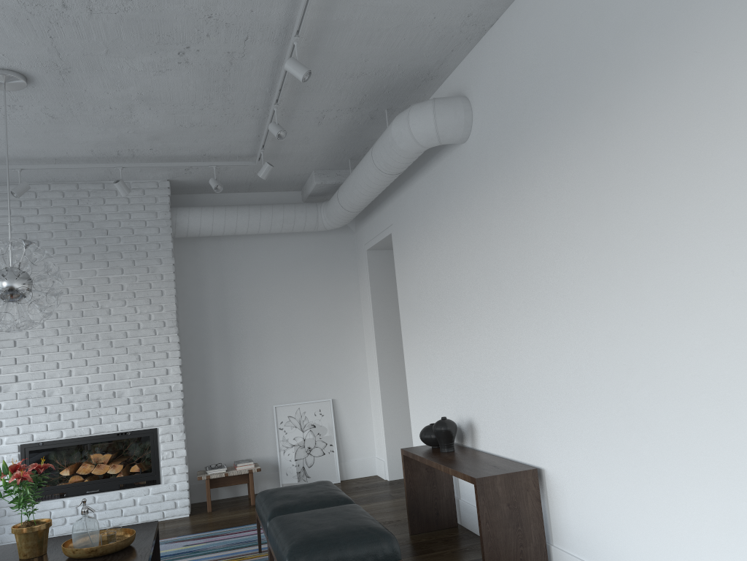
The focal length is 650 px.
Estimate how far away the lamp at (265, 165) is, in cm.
551.0
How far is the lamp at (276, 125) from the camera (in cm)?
459.0
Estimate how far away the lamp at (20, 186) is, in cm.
537.8
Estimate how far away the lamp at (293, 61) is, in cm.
364.7
